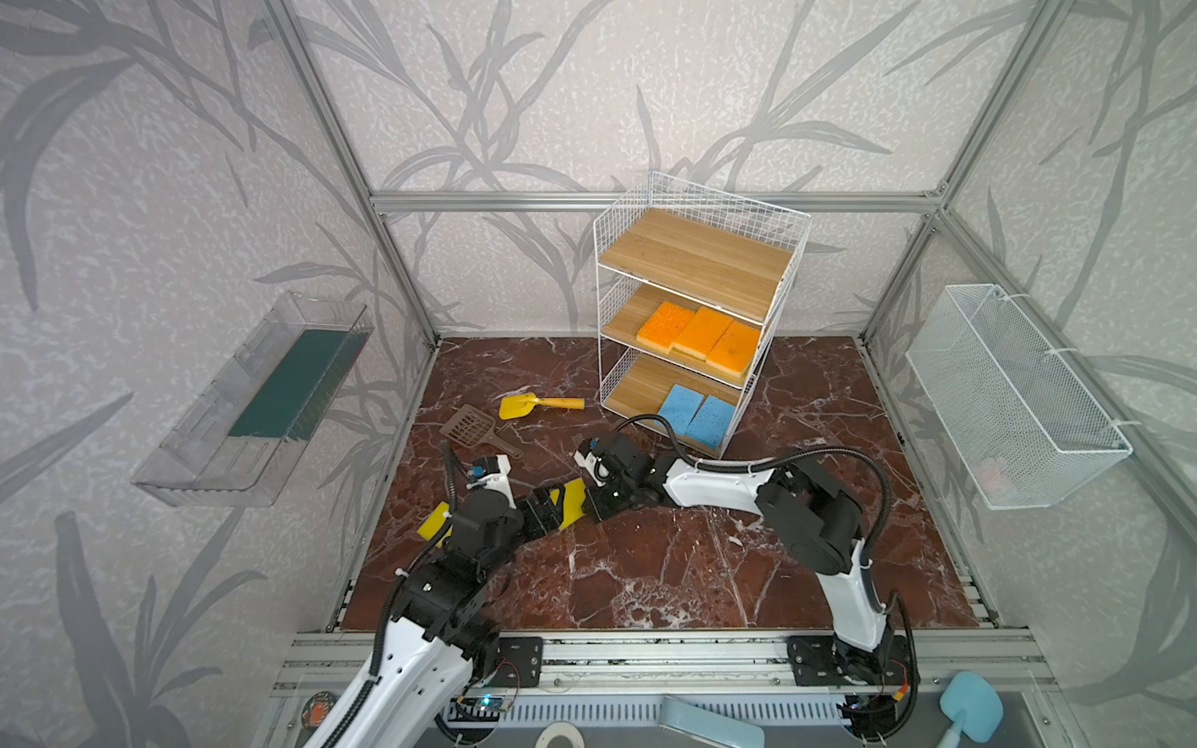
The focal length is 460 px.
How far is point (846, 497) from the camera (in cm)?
54.7
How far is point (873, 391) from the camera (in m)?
1.127
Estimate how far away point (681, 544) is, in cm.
88.3
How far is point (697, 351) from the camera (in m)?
0.845
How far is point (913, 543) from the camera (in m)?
0.884
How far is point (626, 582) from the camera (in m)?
0.836
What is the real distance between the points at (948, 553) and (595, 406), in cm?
77.5
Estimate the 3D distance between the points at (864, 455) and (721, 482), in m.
0.174
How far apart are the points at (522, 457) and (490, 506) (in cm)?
40.3
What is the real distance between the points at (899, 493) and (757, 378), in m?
0.373
